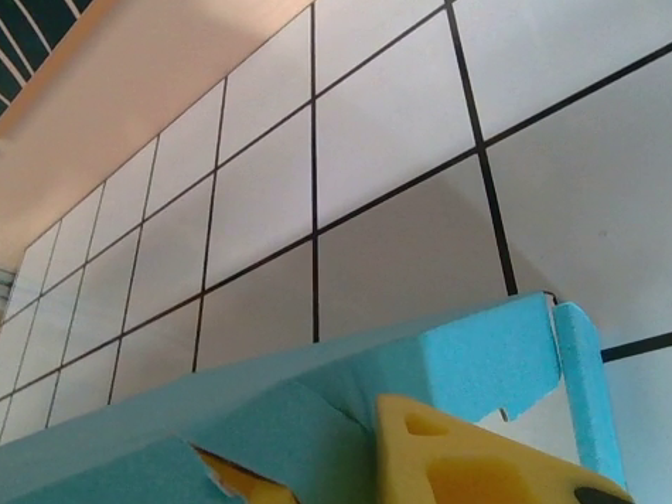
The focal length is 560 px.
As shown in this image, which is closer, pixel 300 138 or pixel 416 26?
pixel 416 26

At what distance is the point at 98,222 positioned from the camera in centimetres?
53.9

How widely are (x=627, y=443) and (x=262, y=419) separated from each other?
5.13 inches

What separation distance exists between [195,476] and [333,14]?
356mm

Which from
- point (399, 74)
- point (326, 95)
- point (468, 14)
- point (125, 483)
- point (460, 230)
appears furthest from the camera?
point (326, 95)

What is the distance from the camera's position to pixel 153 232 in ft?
1.438

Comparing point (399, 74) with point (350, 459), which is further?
point (399, 74)

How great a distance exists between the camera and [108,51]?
1.414ft

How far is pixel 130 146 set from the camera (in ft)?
1.730

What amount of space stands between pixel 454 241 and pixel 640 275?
2.88 inches

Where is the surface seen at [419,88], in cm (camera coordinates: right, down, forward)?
(4.3, -8.4, 28.3)

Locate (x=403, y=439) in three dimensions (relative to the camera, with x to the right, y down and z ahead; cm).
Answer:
(0.9, 2.5, 7.7)

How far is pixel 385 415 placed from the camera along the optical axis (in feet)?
0.279

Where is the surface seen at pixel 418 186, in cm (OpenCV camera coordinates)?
(3.8, -3.1, 25.8)

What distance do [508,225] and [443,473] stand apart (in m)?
0.160

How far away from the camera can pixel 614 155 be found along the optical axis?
0.645 feet

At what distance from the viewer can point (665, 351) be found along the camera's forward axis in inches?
6.47

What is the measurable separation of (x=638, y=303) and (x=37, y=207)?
0.611 meters

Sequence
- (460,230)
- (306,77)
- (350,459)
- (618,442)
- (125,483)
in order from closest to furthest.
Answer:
(125,483) < (350,459) < (618,442) < (460,230) < (306,77)

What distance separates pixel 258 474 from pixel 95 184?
57.0cm

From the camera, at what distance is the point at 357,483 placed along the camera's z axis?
87 mm

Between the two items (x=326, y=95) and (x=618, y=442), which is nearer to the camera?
(x=618, y=442)

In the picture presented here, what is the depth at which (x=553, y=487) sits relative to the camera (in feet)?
0.212
